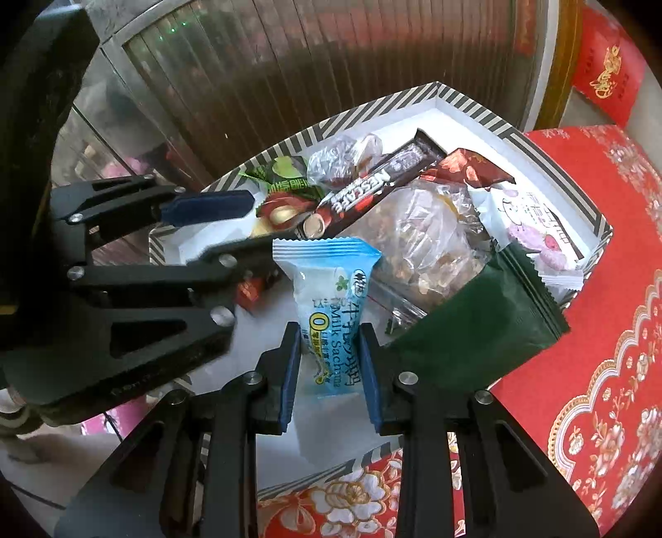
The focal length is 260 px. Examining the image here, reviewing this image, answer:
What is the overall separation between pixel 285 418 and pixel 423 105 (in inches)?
11.20

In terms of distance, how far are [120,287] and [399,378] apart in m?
0.097

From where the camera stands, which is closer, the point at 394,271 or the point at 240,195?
the point at 394,271

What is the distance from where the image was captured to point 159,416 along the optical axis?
0.055m

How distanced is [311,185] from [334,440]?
170 mm

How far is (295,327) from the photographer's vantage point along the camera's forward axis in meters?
0.111

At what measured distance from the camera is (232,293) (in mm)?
91

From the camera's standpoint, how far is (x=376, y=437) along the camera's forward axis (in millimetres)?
124

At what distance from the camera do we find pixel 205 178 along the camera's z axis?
1.125 ft

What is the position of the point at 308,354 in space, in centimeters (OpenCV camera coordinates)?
(-0.8, 3.7, 10.8)

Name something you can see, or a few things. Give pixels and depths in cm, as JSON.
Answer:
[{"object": "blue packet", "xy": [331, 306], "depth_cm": 10.5}]

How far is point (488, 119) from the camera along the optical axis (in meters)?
0.168

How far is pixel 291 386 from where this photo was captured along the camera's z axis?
0.268ft

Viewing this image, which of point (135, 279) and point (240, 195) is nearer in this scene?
point (135, 279)

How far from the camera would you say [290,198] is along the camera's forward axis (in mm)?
169

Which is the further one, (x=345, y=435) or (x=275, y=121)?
(x=275, y=121)

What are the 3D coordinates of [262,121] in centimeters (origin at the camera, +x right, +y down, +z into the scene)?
(-9.1, -20.7, 30.4)

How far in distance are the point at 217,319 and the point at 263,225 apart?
10.3 cm
